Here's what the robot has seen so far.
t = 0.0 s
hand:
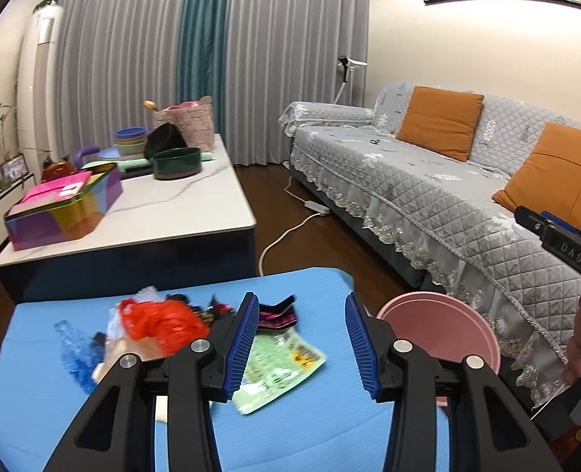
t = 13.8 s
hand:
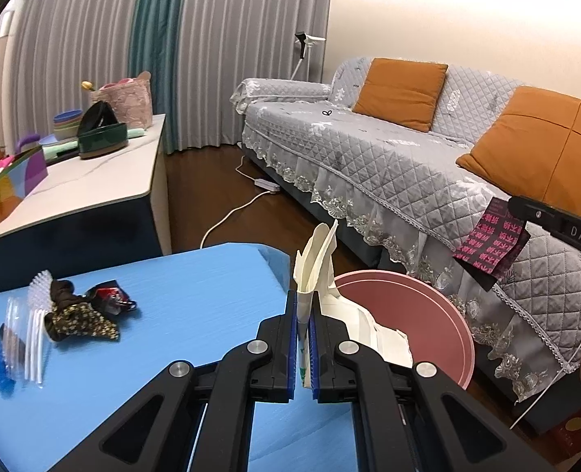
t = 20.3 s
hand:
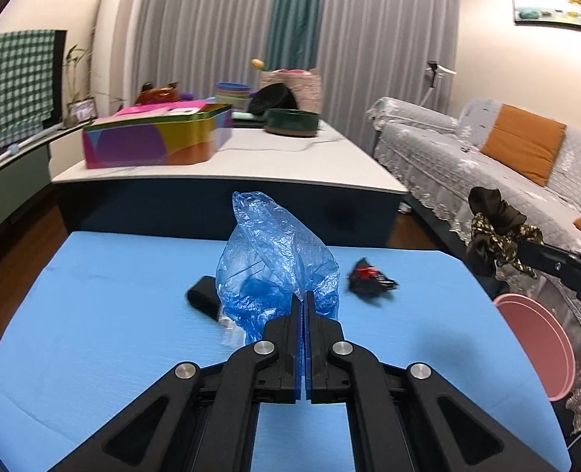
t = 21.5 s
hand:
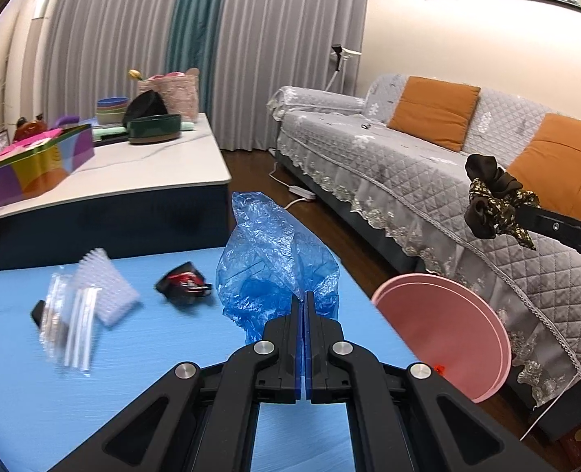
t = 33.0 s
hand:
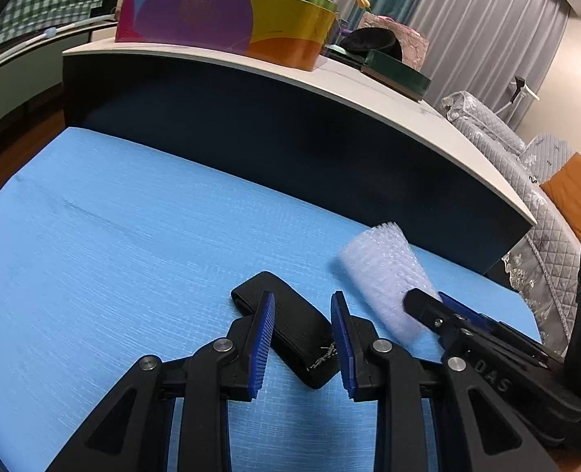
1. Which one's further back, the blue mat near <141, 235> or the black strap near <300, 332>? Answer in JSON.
{"estimate": "blue mat"}
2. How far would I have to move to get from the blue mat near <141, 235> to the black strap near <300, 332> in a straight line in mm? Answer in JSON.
{"estimate_mm": 121}
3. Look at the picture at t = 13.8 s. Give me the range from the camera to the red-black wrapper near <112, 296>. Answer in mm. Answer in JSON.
{"estimate_mm": 219}
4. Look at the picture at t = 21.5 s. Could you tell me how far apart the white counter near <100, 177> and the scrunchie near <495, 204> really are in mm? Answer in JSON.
{"estimate_mm": 471}
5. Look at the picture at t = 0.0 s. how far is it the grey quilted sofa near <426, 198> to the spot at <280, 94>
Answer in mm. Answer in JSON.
{"estimate_mm": 1780}
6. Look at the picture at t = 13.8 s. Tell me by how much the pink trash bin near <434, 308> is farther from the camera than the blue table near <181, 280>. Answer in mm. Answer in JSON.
{"estimate_mm": 47}
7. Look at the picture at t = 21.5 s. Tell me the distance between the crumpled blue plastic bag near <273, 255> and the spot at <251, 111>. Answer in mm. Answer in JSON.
{"estimate_mm": 2141}
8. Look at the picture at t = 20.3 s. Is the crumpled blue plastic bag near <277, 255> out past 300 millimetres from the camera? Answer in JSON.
{"estimate": false}
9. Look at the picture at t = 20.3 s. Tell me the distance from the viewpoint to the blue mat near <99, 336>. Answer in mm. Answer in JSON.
{"estimate_mm": 192}
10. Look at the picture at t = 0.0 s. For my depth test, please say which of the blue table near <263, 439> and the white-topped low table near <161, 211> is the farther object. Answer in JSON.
{"estimate": "white-topped low table"}
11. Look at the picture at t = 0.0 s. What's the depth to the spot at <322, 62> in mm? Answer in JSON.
{"estimate_mm": 1886}
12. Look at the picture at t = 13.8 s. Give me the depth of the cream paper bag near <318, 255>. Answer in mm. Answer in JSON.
{"estimate_mm": 123}
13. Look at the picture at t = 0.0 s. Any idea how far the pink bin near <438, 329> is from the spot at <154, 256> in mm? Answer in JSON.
{"estimate_mm": 560}
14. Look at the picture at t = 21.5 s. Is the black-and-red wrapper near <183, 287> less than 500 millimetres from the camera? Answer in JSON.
{"estimate": true}
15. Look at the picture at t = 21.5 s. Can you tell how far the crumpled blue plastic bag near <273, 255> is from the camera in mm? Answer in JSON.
{"estimate_mm": 124}
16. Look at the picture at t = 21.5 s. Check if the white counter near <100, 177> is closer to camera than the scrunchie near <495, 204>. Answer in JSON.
{"estimate": false}
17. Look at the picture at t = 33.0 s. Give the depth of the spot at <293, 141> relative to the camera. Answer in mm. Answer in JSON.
{"estimate_mm": 188}
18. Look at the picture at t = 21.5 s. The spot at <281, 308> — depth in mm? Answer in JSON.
{"estimate_mm": 123}
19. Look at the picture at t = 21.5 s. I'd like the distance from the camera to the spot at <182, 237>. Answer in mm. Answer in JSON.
{"estimate_mm": 323}
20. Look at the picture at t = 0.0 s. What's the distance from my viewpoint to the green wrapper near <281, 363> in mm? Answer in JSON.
{"estimate_mm": 280}
